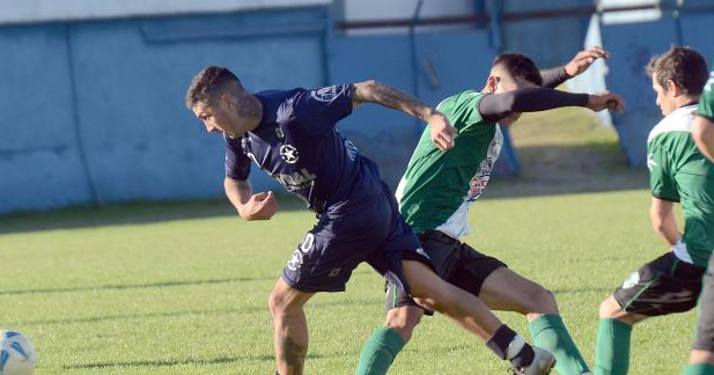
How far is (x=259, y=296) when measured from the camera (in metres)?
23.4

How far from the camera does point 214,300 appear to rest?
23316 millimetres

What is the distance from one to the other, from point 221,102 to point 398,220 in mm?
1138

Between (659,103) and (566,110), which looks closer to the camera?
(659,103)

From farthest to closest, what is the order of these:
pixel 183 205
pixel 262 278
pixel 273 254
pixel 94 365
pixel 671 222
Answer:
pixel 183 205
pixel 273 254
pixel 262 278
pixel 94 365
pixel 671 222

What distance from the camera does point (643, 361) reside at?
15184 mm

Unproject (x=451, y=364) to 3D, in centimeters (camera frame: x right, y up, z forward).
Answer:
(54, -100, 1575)

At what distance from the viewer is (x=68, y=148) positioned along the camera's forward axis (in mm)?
49747

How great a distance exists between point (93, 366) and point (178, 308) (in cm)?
553

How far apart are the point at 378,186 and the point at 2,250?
24.6 meters

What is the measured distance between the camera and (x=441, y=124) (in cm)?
1128

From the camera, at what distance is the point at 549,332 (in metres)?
13.3

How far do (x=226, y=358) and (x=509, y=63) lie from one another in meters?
4.27

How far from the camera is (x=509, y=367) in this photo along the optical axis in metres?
15.1

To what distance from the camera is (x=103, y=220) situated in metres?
46.4

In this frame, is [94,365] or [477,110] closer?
[477,110]

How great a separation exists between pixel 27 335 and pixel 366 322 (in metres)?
2.60

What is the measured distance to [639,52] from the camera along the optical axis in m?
50.6

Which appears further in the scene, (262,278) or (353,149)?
(262,278)

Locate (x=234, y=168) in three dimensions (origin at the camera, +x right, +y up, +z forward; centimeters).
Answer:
(-59, 9, 1325)

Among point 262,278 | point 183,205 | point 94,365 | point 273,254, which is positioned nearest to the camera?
point 94,365

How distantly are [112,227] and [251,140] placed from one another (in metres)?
31.1

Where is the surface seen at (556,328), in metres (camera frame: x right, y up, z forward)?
(0.96, -0.68, 13.36)
